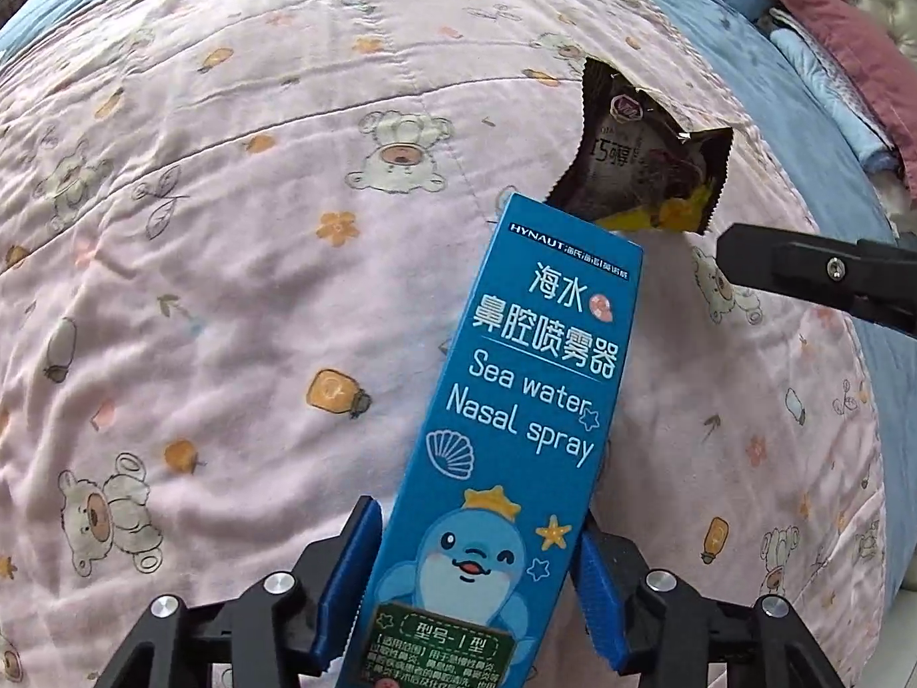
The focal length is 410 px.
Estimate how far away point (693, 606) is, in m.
0.065
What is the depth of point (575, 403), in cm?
10.4
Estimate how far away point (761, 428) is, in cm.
18.4
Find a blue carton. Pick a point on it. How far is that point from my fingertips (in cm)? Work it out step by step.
Where the fingertips would meet: at (468, 509), depth ≈ 13.1 cm
Blue carton: at (491, 505), depth ≈ 9.5 cm
Ahead = object depth - fingertip depth = 9.5 - 13.1 = -3.6 cm
Right of the fingertips ≈ 0.6 cm
Down from the fingertips ≈ -1.0 cm
Distance = √(ahead² + right² + down²) = √((-3.6)² + 0.6² + (-1.0)²) = 3.8 cm
